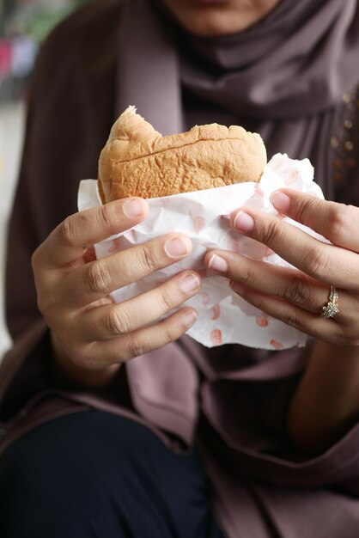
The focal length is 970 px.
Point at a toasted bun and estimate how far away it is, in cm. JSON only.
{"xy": [175, 158], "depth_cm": 53.2}
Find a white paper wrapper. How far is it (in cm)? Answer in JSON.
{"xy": [216, 235], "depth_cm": 55.1}
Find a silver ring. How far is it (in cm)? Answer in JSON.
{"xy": [331, 304], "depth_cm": 56.1}
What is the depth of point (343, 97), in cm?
70.7
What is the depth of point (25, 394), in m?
0.719
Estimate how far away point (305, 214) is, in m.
0.541
